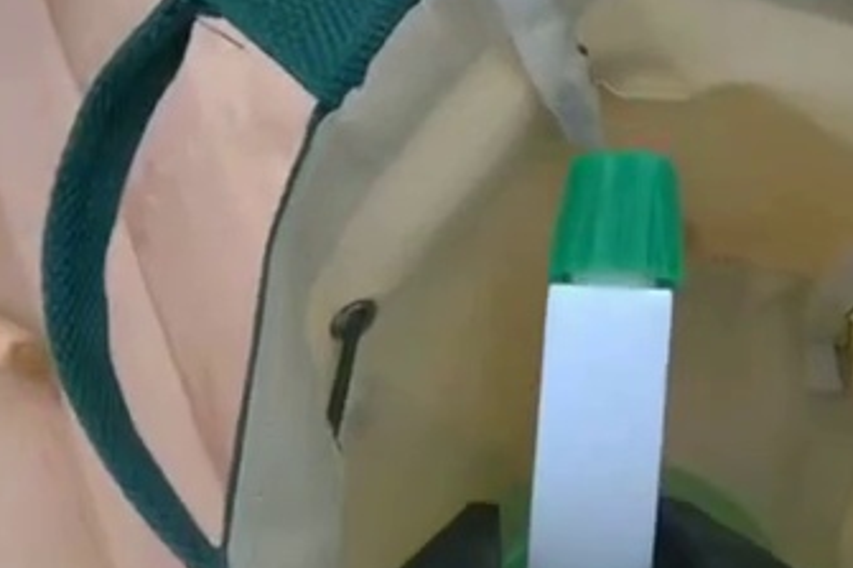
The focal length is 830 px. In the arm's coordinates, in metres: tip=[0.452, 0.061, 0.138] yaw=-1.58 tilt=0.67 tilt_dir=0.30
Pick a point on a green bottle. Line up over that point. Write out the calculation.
Green bottle: pixel (599, 416)
Spot straight below the gripper: (579, 533)
Gap right in the picture ≈ 0.005 m
Gap up in the picture ≈ 0.011 m
Picture right, in the arm's axes = (cos(yaw), sin(yaw)) = (cos(-1.58), sin(-1.58)) = (-0.009, -1.000)
Picture up, in the arm's axes = (-sin(yaw), cos(yaw)) = (1.000, -0.009)
Move = gap right * picture right + gap up * picture up = 0.005 * (-0.009, -1.000) + 0.011 * (1.000, -0.009) = (0.011, -0.005) m
Target = tip + move = (0.452, 0.061) + (0.011, -0.005) = (0.463, 0.056) m
Length of the move = sqrt(0.011^2 + (-0.005)^2) = 0.012 m
Lined up to begin with (within 0.02 m)? 0.012 < 0.02, so yes
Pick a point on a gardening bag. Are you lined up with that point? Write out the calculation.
Gardening bag: pixel (711, 85)
Spot straight below the gripper: (579, 533)
Gap right in the picture ≈ 0.022 m
Gap up in the picture ≈ 0.084 m
Picture right, in the arm's axes = (cos(yaw), sin(yaw)) = (cos(-1.58), sin(-1.58)) = (-0.009, -1.000)
Picture up, in the arm's axes = (-sin(yaw), cos(yaw)) = (1.000, -0.009)
Move = gap right * picture right + gap up * picture up = 0.022 * (-0.009, -1.000) + 0.084 * (1.000, -0.009) = (0.084, -0.023) m
Target = tip + move = (0.452, 0.061) + (0.084, -0.023) = (0.536, 0.038) m
Length of the move = sqrt(0.084^2 + (-0.023)^2) = 0.087 m
Lined up (within 0.02 m)? 0.087 >= 0.02, so no
